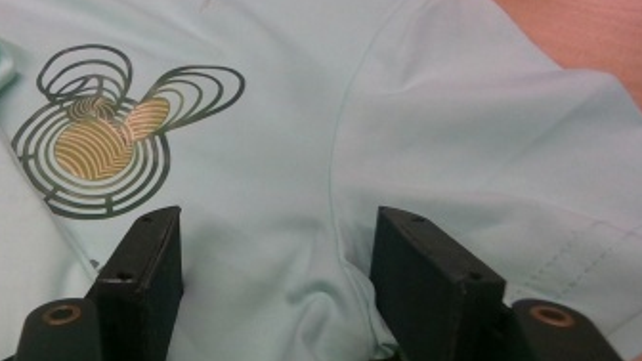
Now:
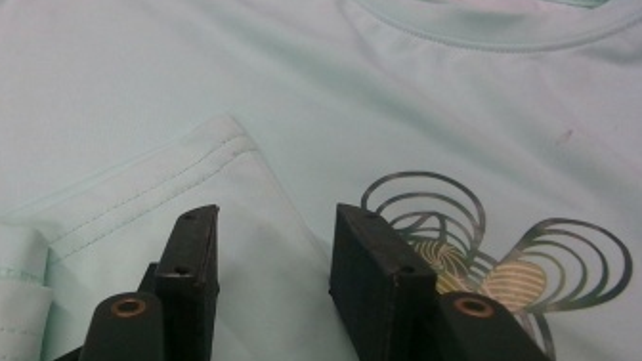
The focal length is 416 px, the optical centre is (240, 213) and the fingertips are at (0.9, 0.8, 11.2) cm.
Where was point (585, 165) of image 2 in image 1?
[220, 25]
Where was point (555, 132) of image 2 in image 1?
[198, 1]
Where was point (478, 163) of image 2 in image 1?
[134, 34]
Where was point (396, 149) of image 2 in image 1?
[70, 33]
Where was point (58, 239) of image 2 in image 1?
out of view
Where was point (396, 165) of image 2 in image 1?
[66, 42]
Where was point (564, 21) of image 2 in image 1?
out of view
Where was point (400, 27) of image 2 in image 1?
out of view
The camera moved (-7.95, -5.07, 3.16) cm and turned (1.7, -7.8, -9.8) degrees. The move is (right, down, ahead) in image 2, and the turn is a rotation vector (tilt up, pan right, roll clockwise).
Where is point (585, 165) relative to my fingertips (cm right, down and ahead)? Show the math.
Match in image 1: (220, 25)
Lens distortion: small
Without the rotation = (220, 25) rotated by (-1.7, 7.8, 9.8) degrees = (308, 42)
Parallax in x = 308 - 585 = -277 px
Pixels from centre = 308 - 240 = 68 px
Depth = (focal length * move right - pixels from centre * move ahead) / parallax = (416 * (-7.95) - 68 * 3.16) / (-277) = (-3307.2 - 214.88) / (-277) = -3522.08 / (-277) = 12.7 cm
Right of the camera = (x - centre x) * depth / focal length = (585 - 240) * 12.7 / 416 = 10.5 cm
Down from the camera = (y - centre y) * depth / focal length = (165 - 213) * 12.7 / 416 = -1.5 cm
Offset = (right, down, depth) - fingertips = (10.5, -1.5, 12.7) - (0.9, 0.8, 11.2) = (9.6, -2.3, 1.5) cm
Between the fingers? no
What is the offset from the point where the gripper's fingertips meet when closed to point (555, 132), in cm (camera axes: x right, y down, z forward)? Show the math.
Match in image 1: (198, 1)
Lens distortion: small
Without the rotation = (198, 1) rotated by (-1.7, 7.8, 9.8) degrees = (290, 17)
Parallax in x = 290 - 555 = -265 px
Pixels from centre = 290 - 240 = 50 px
Depth = (focal length * move right - pixels from centre * move ahead) / parallax = (416 * (-7.95) - 50 * 3.16) / (-265) = (-3307.2 - 158) / (-265) = -3465.2 / (-265) = 13.1 cm
Right of the camera = (x - centre x) * depth / focal length = (555 - 240) * 13.1 / 416 = 9.9 cm
Down from the camera = (y - centre y) * depth / focal length = (132 - 213) * 13.1 / 416 = -2.6 cm
Offset = (right, down, depth) - fingertips = (9.9, -2.6, 13.1) - (0.9, 0.8, 11.2) = (9.0, -3.4, 1.9) cm
Between the fingers? no
